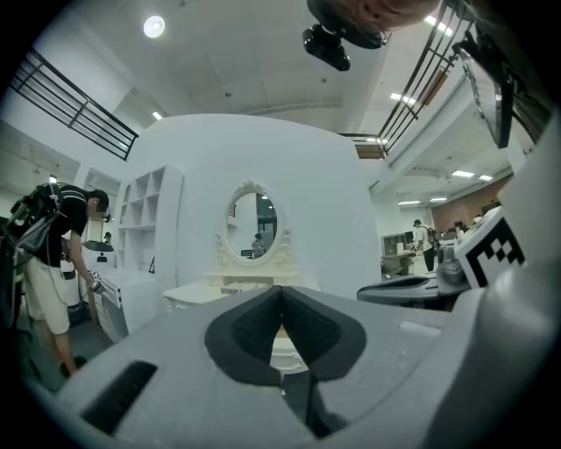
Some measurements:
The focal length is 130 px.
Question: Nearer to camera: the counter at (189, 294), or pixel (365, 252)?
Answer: The counter at (189, 294).

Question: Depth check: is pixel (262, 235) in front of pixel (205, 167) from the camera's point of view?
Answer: Yep.

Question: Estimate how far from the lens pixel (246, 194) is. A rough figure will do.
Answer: 114 cm.

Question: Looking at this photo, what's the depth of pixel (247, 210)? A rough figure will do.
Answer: 113 cm.

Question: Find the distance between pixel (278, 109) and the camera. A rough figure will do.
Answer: 414 cm.

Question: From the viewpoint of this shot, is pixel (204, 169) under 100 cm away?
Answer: Nope.

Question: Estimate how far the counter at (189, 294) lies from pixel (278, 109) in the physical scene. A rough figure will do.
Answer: 596 cm.

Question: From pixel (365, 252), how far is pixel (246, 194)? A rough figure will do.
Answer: 112 cm.

